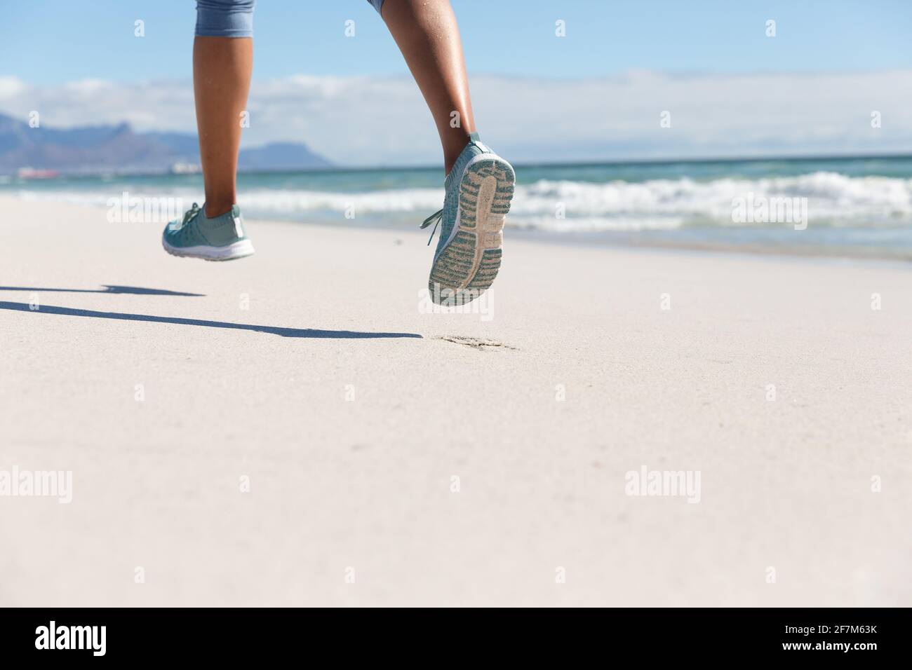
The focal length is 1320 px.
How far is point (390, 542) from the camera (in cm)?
139.3
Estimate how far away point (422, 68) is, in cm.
204.8
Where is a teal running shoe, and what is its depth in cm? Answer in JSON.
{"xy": [471, 224], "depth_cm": 206.7}
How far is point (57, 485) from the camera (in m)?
1.46
